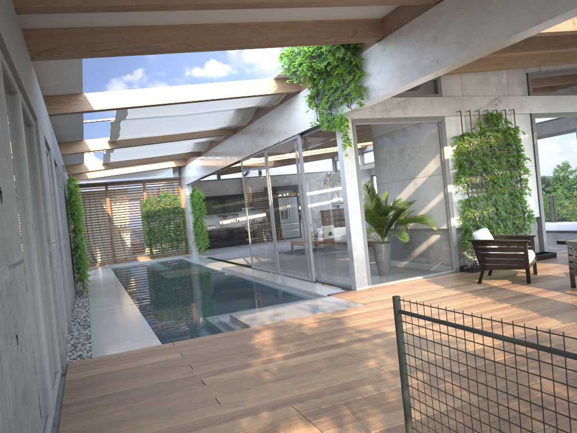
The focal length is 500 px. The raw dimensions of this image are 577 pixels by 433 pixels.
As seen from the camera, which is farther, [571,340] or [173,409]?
[571,340]

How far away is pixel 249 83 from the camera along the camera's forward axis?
27.9 feet

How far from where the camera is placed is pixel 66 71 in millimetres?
6368

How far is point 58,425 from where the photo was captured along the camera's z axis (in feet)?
11.9

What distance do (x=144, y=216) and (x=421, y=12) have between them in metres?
15.6

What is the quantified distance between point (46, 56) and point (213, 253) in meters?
14.2

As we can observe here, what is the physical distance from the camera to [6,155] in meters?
2.45

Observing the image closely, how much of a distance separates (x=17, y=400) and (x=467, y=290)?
19.7 feet

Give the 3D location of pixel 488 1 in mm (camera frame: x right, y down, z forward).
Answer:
(1908, -2053, 4773)

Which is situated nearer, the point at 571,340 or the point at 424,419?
the point at 424,419

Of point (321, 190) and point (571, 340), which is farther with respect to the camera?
point (321, 190)

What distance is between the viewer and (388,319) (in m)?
5.62

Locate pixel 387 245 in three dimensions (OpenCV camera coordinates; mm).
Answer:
(1596, 466, 8017)

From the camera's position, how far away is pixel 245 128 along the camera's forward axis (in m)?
11.9

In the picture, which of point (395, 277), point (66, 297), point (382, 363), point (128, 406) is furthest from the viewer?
point (395, 277)

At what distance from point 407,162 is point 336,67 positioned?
1.99 m

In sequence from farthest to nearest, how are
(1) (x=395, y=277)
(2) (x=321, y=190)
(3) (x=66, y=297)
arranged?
(2) (x=321, y=190) > (1) (x=395, y=277) > (3) (x=66, y=297)

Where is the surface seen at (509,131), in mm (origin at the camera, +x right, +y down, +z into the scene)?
(3921, -1513, 8859)

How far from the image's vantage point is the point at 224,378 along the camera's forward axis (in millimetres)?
4192

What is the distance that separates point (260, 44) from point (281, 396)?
3961 millimetres

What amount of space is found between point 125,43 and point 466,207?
5.86 m

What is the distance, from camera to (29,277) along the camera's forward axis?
11.4 feet

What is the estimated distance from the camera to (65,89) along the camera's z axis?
23.5 feet
